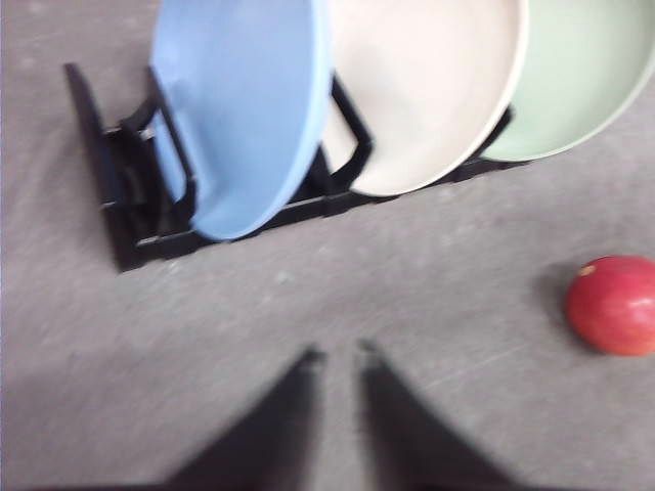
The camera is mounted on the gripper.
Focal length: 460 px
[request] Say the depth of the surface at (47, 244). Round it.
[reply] about 33 centimeters
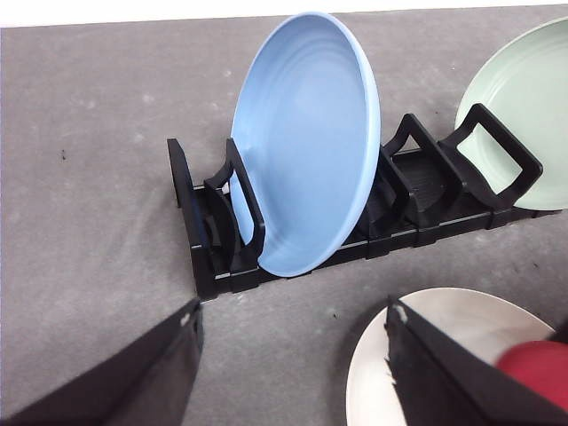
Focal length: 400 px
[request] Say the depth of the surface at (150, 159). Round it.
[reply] about 44 centimeters
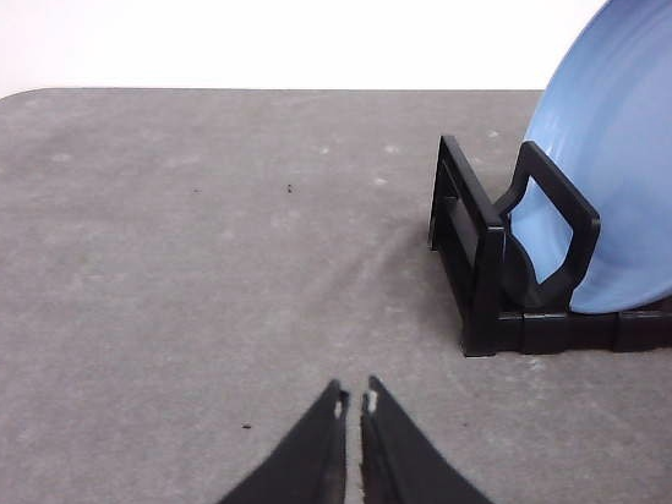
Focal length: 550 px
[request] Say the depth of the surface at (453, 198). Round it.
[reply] about 36 centimeters
